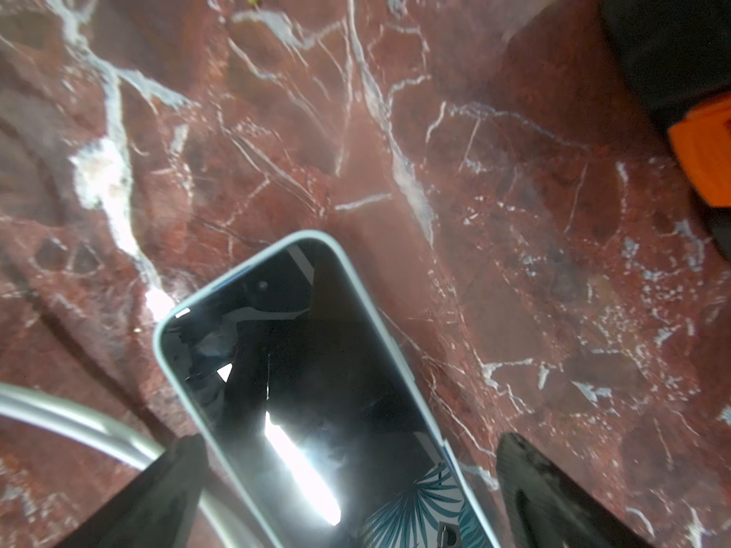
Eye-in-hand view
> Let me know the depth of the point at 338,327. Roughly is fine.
12 cm.
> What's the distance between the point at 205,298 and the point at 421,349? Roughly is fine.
9 cm.
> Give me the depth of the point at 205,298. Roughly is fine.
11 cm.
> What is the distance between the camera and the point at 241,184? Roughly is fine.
11 cm.
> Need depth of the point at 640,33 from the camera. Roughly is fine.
10 cm.
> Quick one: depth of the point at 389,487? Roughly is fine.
13 cm.
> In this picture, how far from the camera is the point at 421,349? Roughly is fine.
12 cm.
